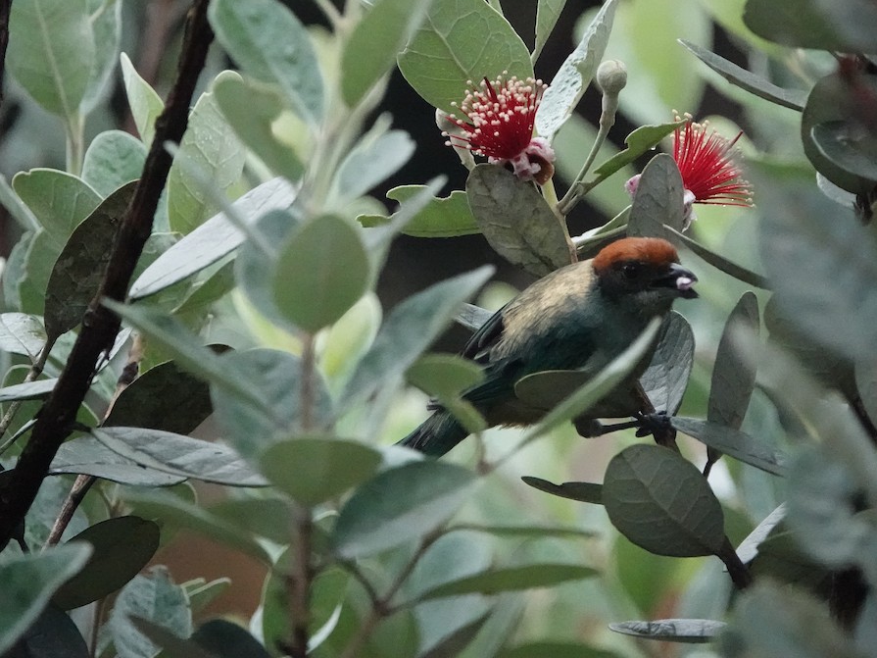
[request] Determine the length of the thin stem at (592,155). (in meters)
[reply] 0.043 m
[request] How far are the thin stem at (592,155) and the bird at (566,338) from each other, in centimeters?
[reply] 16.8 cm
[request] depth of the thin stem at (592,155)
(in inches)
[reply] 24.4 in
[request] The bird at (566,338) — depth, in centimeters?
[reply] 77.3 cm
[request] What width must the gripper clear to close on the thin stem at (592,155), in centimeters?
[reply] 0.3 cm
